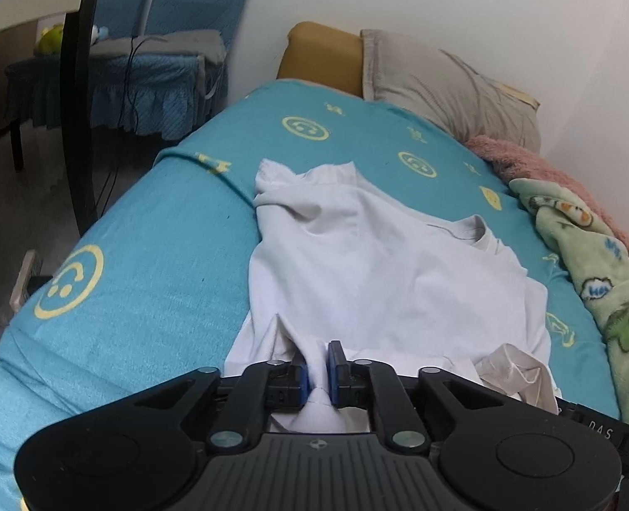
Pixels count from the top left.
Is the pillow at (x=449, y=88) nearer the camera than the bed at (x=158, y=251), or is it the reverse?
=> It's the bed.
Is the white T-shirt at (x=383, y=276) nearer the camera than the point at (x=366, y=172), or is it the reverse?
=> It's the white T-shirt at (x=383, y=276).
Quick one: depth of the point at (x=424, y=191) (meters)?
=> It's 0.434 m away.
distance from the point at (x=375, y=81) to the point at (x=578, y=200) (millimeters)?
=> Around 611 mm, point to point.
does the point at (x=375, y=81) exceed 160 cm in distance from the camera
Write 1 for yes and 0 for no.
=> 0
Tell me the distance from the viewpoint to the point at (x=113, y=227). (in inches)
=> The camera is 8.9 in from the point at (x=113, y=227).
